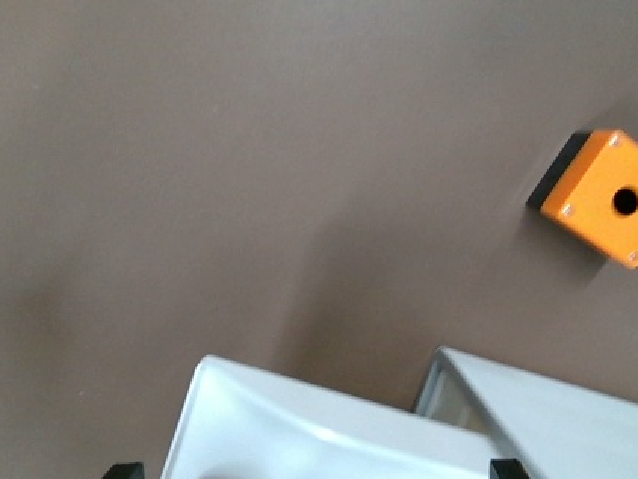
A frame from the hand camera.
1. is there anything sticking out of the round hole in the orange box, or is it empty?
the hole looks empty, with nothing sticking out of it.
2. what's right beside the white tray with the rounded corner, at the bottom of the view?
another whitish container, to its right
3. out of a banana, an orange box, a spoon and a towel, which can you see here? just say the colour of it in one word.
orange
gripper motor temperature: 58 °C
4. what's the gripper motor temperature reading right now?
the gripper motor is reading 58 °c.
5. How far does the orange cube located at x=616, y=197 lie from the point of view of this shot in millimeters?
419 millimeters or so.
